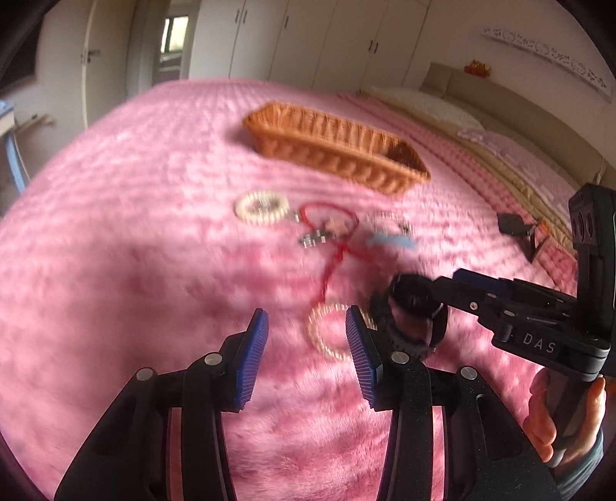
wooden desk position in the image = No wooden desk in view.
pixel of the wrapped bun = No wrapped bun in this image.
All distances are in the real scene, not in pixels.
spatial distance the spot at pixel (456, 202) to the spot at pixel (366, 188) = 25.0 cm.
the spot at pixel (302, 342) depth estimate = 15.2 cm.
